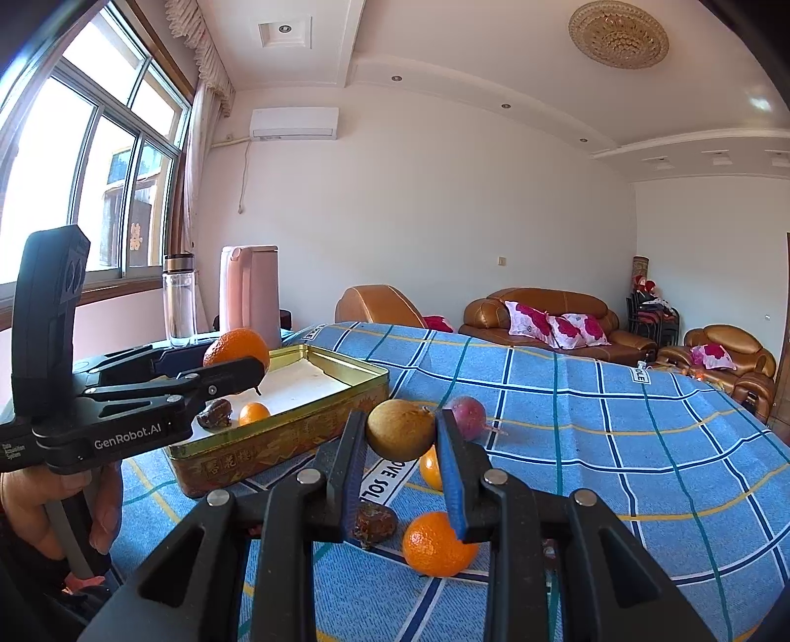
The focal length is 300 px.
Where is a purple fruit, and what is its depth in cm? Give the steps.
Position in the image: (468, 418)
Edge pixels: (462, 396), (480, 438)
Size in pixels = sqrt((480 - 462)**2 + (438 - 396)**2) = 46 px
Actual size ~ 4.9 cm
Depth = focal length * actual size / size in pixels = 300 * 4.9 / 46 = 32.0 cm
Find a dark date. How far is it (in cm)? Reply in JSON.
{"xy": [216, 413], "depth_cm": 27.7}
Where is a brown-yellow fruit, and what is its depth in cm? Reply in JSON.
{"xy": [401, 428], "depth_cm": 10.6}
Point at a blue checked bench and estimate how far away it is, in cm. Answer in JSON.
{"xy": [617, 420], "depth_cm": 31.6}
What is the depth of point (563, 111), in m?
2.142
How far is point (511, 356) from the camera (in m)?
0.456
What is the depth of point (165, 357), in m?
0.157
